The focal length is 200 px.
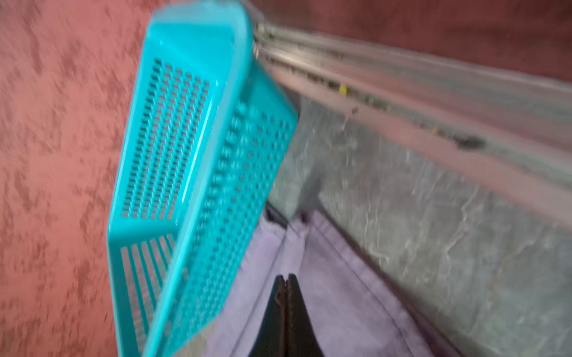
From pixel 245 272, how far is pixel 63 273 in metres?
0.378

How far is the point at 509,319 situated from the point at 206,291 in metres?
0.234

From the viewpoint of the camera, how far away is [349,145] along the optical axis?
17.6 centimetres

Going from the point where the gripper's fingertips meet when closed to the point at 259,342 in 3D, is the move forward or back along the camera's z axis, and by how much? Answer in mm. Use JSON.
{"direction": "back", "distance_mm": 35}

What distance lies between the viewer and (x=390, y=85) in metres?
0.187

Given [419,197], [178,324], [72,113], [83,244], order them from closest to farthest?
[419,197] → [178,324] → [72,113] → [83,244]

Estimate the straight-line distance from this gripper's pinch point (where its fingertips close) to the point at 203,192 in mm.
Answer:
75

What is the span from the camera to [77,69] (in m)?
0.254

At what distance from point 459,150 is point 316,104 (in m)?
0.120

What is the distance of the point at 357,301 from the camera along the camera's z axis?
0.512 feet

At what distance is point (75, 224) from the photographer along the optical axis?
1.112 feet

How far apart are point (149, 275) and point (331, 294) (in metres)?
0.285

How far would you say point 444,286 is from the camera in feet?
0.413

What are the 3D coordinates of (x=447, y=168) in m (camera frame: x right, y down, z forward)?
(0.106, -0.003, 0.130)

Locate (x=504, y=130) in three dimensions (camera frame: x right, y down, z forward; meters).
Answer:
(0.145, -0.026, 0.131)

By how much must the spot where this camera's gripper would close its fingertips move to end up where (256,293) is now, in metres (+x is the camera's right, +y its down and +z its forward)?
(-0.029, 0.081, 0.142)

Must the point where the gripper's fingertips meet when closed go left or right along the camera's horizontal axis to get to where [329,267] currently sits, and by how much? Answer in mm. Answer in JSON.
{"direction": "right", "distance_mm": 41}

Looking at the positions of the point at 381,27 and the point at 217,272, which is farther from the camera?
the point at 217,272

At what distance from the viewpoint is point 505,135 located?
0.130 metres

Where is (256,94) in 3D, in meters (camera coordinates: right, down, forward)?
(-0.019, -0.053, 0.144)

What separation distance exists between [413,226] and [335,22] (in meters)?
0.206

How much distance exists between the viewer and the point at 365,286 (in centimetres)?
15.4

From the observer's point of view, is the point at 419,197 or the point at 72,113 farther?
the point at 72,113

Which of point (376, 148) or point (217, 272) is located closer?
point (376, 148)

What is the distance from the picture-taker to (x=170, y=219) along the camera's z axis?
1.257 ft

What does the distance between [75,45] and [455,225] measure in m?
0.418

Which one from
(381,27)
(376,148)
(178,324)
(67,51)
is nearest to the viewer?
(376,148)
